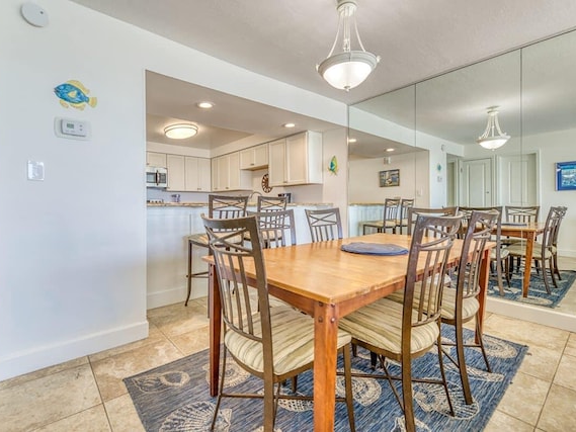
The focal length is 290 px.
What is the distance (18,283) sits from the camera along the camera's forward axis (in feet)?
5.40

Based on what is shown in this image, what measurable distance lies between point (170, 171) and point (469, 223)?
5632mm

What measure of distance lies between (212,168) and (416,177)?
4.23 meters

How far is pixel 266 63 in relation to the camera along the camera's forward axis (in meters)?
2.70

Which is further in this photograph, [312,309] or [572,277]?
[572,277]

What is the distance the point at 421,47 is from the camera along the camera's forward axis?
2.52m

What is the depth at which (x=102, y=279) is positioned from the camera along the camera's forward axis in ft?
6.43

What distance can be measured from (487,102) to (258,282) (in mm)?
3423

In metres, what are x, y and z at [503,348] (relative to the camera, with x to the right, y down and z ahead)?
(1.44, 0.89, 2.00)

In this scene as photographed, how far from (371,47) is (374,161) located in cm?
223

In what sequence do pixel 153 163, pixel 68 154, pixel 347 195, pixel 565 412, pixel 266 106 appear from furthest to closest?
1. pixel 153 163
2. pixel 347 195
3. pixel 266 106
4. pixel 68 154
5. pixel 565 412

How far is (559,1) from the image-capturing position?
77.5 inches

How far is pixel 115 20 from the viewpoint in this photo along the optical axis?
2.01m

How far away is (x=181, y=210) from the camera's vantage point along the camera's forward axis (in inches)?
113

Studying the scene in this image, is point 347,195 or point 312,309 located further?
point 347,195

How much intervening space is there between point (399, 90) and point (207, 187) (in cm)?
437

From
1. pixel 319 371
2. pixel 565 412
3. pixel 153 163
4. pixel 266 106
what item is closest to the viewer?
pixel 319 371

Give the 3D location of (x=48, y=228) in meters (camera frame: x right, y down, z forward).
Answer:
(-1.48, 0.07, 1.74)

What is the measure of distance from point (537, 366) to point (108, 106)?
3184mm

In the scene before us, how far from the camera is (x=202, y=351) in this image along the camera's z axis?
1939 mm

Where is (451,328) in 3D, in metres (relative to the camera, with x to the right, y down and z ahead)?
(1.32, 0.90, 2.38)

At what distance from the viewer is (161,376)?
1.65 m

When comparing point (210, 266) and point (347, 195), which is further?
point (347, 195)
